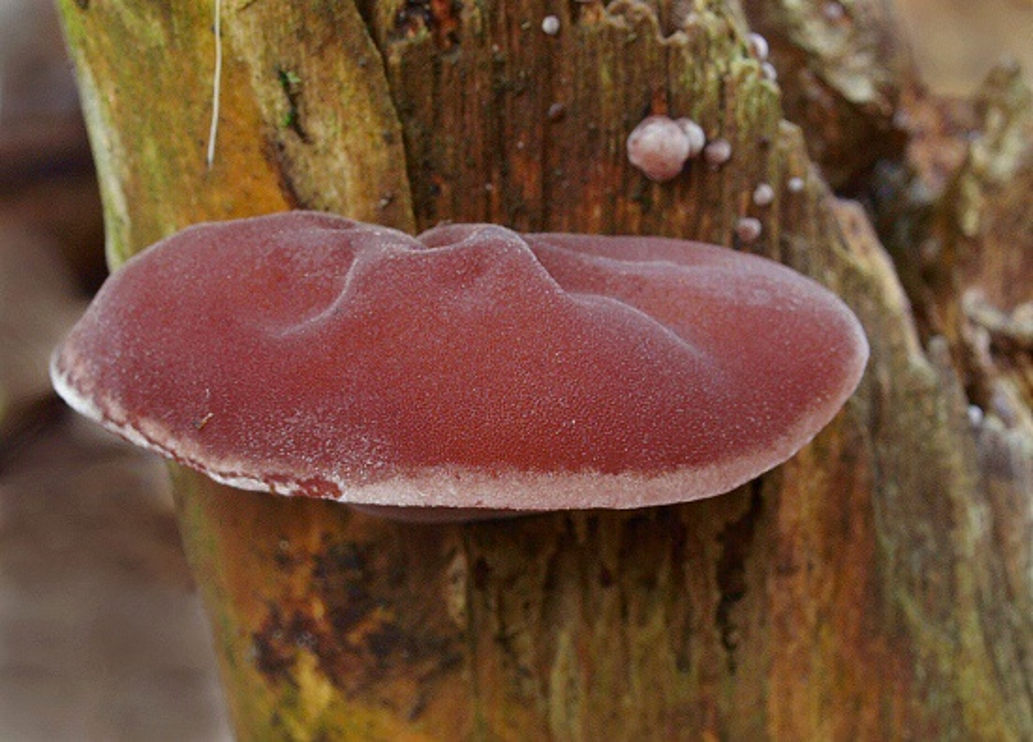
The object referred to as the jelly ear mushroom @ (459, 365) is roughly 6 cm long.
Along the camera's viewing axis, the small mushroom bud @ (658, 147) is 11 cm out.
